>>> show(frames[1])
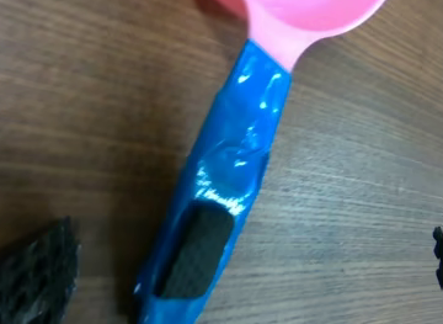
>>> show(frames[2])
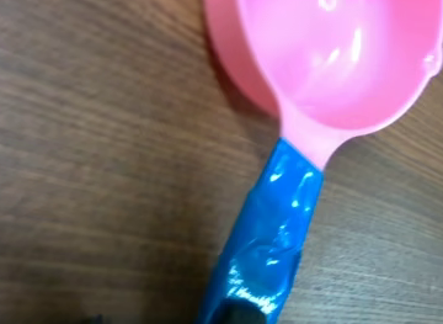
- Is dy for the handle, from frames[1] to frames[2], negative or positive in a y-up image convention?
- Negative.
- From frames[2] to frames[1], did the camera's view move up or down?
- Down.
